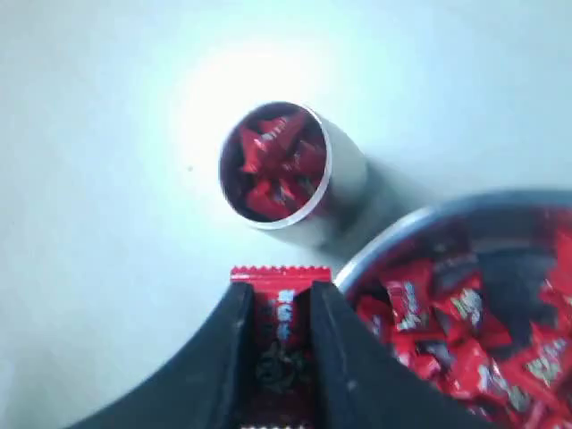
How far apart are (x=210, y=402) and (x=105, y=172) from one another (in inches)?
14.25

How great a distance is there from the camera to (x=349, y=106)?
11.65 inches

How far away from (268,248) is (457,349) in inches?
5.23

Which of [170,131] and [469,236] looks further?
[170,131]

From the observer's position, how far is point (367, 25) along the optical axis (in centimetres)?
30.0

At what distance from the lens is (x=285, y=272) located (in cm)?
11.3

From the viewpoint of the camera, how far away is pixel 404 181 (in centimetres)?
27.1

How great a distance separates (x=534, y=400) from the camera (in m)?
0.207

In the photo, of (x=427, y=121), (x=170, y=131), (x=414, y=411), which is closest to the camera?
(x=414, y=411)

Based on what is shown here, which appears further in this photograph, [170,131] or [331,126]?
[170,131]

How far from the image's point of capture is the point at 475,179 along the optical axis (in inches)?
9.94

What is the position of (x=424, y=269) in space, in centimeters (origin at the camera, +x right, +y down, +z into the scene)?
(7.6, 4.0, 24.0)

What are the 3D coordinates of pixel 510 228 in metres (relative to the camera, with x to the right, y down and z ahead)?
(0.113, 0.016, 0.223)

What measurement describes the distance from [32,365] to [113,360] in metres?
0.097

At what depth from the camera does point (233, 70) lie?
34.7 cm

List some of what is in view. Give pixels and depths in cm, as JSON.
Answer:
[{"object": "red candy", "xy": [280, 278], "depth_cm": 11.1}]

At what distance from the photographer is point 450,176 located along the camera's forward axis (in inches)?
10.19

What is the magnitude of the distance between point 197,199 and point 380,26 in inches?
7.10
